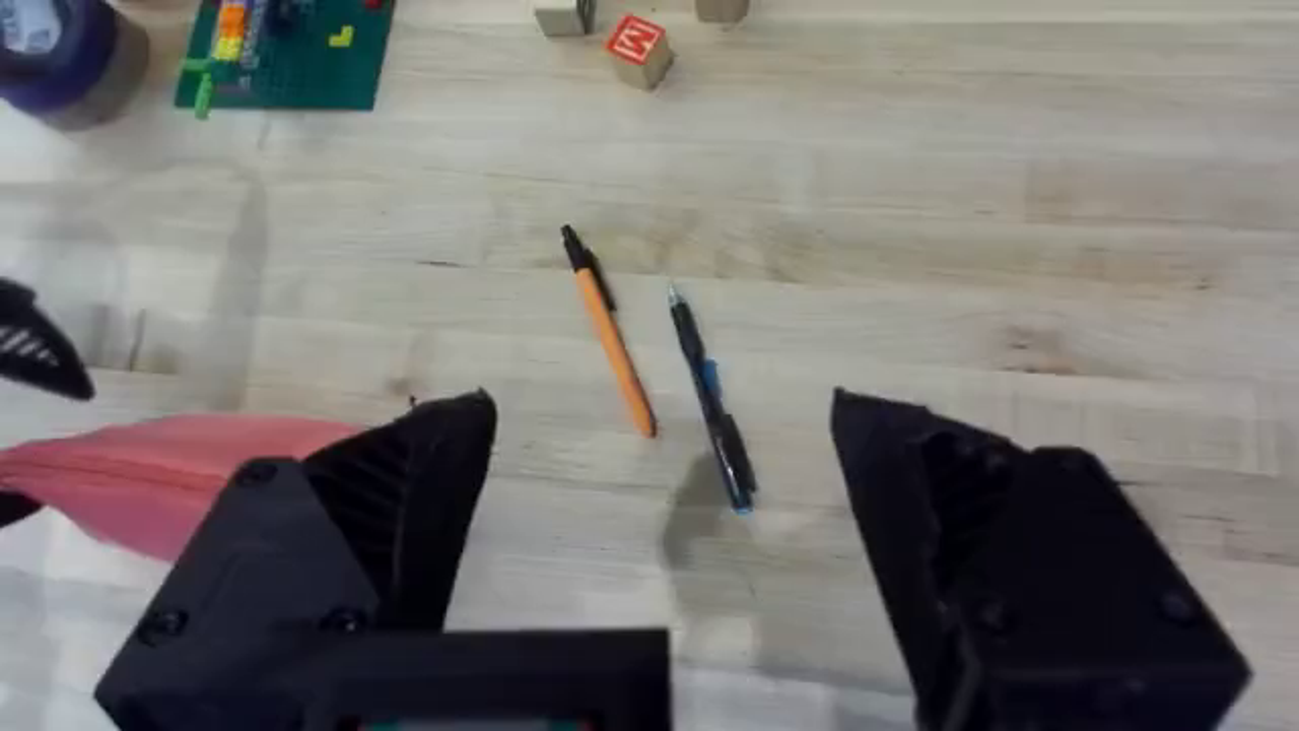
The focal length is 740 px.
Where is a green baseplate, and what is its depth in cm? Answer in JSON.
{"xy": [309, 74], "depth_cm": 54.0}
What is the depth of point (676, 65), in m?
0.499
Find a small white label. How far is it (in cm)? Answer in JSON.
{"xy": [43, 33], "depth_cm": 50.9}
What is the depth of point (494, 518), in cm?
44.7
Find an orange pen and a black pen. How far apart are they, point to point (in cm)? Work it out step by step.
Orange pen: at (593, 287), depth ≈ 46.1 cm
Black pen: at (723, 433), depth ≈ 43.0 cm
Gap across the image ≈ 11.7 cm
Depth gap = 46.1 - 43.0 = 3.1 cm
Distance = sqrt(gap across the image^2 + depth gap^2) = sqrt(11.7^2 + 3.1^2) = 12.1 cm
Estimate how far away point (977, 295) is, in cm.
43.3
